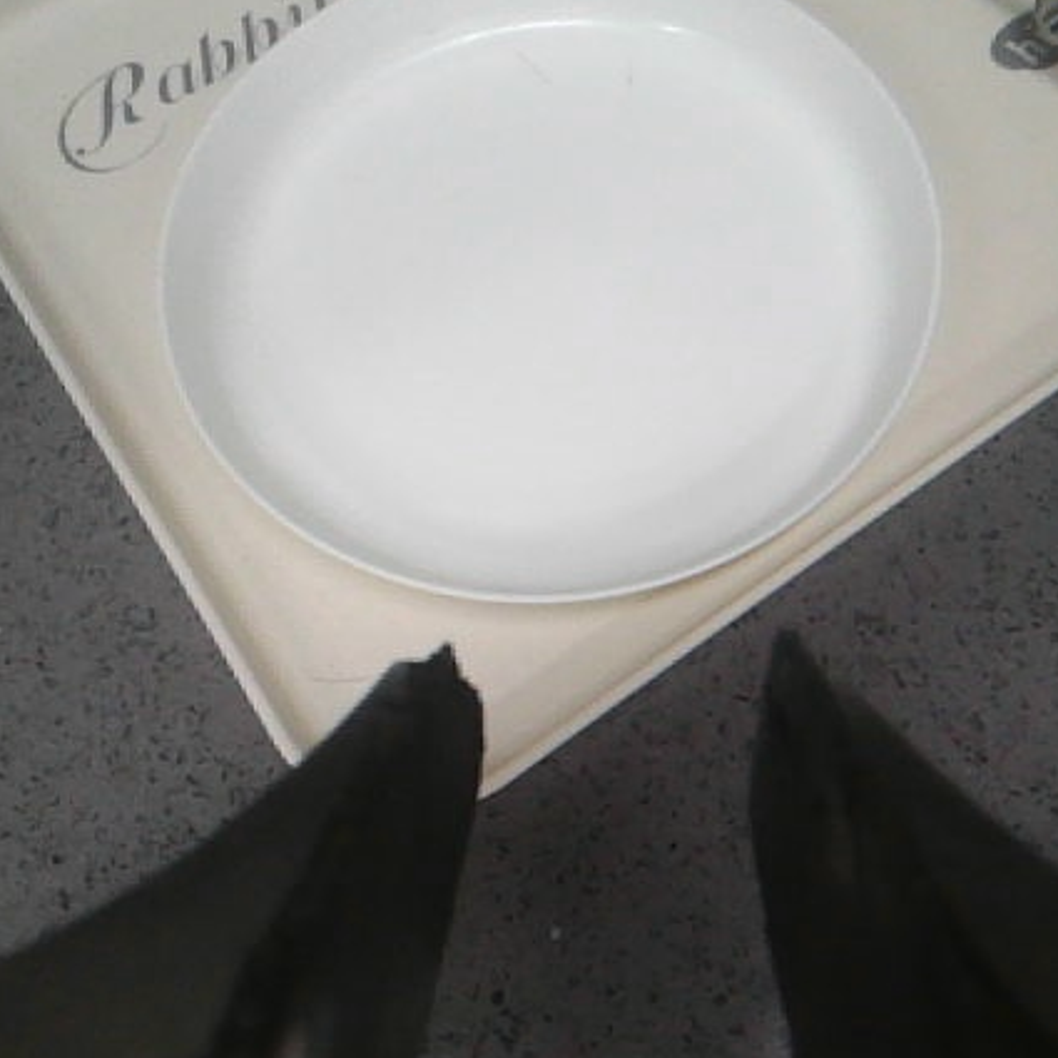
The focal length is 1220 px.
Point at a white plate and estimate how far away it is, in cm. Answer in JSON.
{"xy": [553, 245], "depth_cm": 31.2}
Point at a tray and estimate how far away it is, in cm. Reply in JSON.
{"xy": [60, 88], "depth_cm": 34.1}
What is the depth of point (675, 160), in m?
0.321
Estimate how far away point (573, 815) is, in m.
0.257
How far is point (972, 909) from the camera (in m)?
0.076
